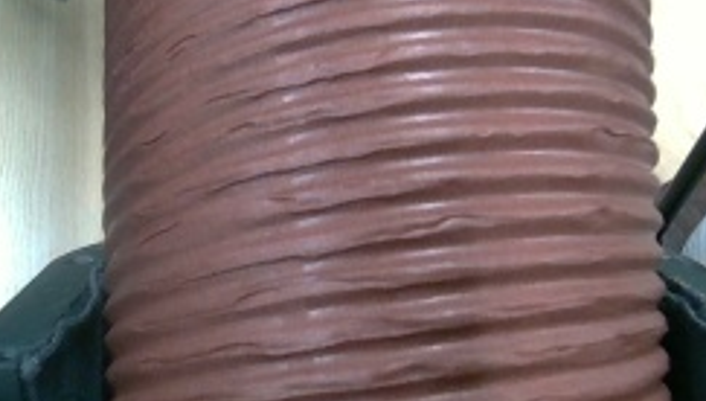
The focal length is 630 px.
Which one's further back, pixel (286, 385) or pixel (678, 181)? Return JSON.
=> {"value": "pixel (678, 181)"}
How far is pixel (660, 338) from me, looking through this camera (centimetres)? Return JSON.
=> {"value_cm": 7.3}
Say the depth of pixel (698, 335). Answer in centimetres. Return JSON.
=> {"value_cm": 7.4}
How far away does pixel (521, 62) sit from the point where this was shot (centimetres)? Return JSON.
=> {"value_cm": 6.4}
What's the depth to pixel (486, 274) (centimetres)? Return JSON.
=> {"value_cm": 5.9}
